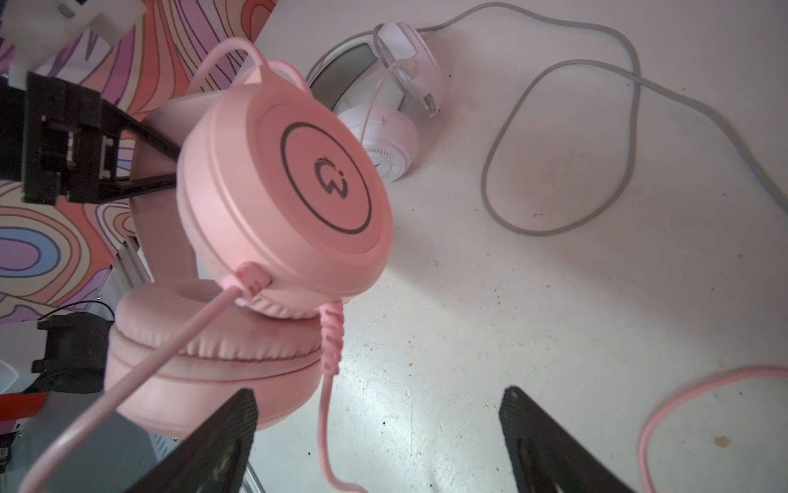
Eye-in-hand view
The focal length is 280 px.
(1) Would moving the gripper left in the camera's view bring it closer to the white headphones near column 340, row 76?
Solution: yes
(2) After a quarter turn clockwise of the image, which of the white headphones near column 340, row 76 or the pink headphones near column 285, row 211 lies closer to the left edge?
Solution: the pink headphones
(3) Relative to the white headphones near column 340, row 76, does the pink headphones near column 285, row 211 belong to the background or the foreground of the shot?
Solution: the foreground
